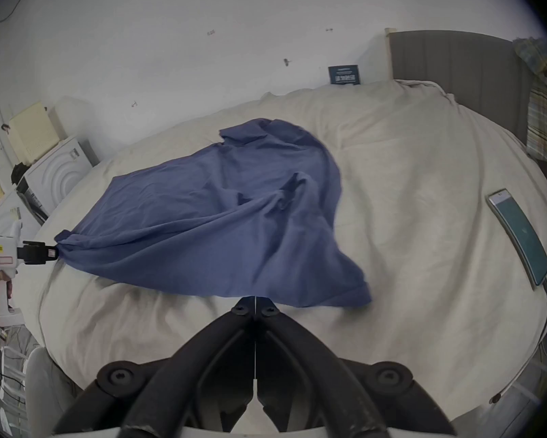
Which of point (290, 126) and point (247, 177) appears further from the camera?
point (290, 126)

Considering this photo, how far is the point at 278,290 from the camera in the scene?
0.164 meters

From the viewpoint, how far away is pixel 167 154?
515 millimetres

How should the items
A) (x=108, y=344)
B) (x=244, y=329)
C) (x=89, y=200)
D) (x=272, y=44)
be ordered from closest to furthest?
(x=244, y=329)
(x=108, y=344)
(x=89, y=200)
(x=272, y=44)

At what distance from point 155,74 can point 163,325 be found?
4.178 feet

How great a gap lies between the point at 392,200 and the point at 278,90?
976 millimetres

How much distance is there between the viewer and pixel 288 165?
0.296 metres

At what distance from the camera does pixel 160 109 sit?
0.937 metres

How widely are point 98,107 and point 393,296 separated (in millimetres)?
1750

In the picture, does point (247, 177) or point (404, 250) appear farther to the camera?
point (247, 177)

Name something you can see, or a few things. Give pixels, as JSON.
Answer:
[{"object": "phone", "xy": [518, 233]}]

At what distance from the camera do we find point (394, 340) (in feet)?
0.380

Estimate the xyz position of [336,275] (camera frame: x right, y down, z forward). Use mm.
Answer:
(54, 47, 155)

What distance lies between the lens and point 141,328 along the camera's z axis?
0.163m

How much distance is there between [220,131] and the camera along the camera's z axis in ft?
1.290

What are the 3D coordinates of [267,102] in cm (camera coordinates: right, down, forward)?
(-1.5, -50.8, 74.3)

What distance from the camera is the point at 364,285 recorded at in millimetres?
146

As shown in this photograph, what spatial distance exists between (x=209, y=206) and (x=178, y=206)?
6.3 cm
